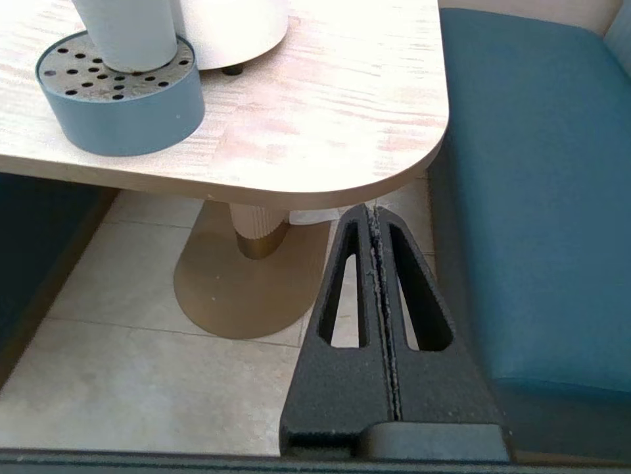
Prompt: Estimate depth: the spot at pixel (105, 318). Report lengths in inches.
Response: Around 42.1 inches.

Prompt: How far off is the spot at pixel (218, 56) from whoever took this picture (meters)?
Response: The camera is 0.400 meters from the spot at pixel (218, 56).

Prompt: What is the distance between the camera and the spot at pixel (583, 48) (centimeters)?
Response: 105.4 centimeters.

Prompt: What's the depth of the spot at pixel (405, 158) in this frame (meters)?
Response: Roughly 0.347 meters from the viewpoint.

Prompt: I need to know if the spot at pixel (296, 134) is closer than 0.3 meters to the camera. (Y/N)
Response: N.

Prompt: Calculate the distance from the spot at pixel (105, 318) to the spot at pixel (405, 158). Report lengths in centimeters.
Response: Just about 97.5 centimeters.

